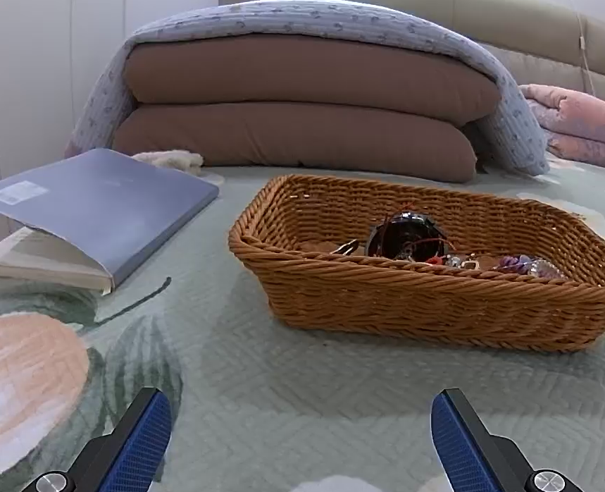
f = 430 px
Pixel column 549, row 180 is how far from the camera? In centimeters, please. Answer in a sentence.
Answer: Looking through the camera, pixel column 549, row 180 is about 81.3 cm away.
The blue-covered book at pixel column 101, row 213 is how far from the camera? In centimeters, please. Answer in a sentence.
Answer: Looking through the camera, the blue-covered book at pixel column 101, row 213 is about 37.4 cm away.
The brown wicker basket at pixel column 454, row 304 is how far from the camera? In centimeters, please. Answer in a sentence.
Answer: Looking through the camera, the brown wicker basket at pixel column 454, row 304 is about 24.8 cm away.
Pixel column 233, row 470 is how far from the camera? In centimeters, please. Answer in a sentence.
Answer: Looking through the camera, pixel column 233, row 470 is about 17.8 cm away.
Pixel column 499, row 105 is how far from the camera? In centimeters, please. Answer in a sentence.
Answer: Looking through the camera, pixel column 499, row 105 is about 69.1 cm away.
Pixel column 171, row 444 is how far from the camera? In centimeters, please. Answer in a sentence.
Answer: Looking through the camera, pixel column 171, row 444 is about 18.9 cm away.
